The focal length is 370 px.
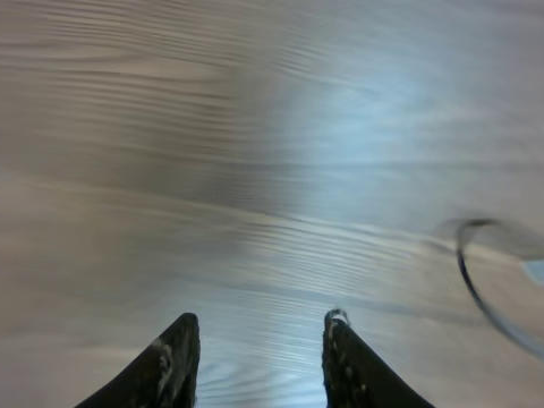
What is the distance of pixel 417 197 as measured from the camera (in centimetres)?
34.3

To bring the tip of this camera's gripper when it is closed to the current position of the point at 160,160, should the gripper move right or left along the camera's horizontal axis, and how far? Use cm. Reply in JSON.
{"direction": "left", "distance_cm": 10.1}

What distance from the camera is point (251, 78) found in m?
0.327

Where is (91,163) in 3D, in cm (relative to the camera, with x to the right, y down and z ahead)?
(-17.0, -3.8, 34.3)

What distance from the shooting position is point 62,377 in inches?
15.08

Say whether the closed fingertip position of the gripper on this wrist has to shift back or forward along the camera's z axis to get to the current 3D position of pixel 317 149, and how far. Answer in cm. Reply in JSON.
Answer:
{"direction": "forward", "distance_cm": 24.1}

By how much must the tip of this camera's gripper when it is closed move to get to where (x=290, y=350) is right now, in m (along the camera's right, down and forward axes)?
(0.021, 0.115, 0.277)

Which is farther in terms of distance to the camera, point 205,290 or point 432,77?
point 205,290

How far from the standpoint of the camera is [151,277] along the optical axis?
361mm

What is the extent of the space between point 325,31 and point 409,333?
0.297 m

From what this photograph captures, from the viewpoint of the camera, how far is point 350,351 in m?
0.073

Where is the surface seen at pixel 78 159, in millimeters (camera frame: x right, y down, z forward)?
(-182, -42, 342)

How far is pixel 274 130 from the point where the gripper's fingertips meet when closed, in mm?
260

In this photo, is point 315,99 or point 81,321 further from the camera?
point 81,321

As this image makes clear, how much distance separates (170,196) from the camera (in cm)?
34.7

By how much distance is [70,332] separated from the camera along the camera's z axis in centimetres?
37.4

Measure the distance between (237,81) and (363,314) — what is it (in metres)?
0.252

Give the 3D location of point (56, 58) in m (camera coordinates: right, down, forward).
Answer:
(-0.195, -0.132, 0.327)

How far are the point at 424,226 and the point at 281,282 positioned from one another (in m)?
0.146

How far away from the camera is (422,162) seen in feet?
1.105

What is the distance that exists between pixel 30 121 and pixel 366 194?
32.1cm

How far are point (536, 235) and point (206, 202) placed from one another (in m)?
0.312

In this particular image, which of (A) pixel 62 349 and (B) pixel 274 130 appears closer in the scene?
(B) pixel 274 130

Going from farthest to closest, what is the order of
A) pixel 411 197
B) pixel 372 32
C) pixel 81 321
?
pixel 81 321, pixel 411 197, pixel 372 32

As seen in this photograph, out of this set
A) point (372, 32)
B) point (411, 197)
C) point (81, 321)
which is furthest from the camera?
point (81, 321)

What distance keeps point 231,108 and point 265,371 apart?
26.4 centimetres

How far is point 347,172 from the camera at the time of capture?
1.114 feet
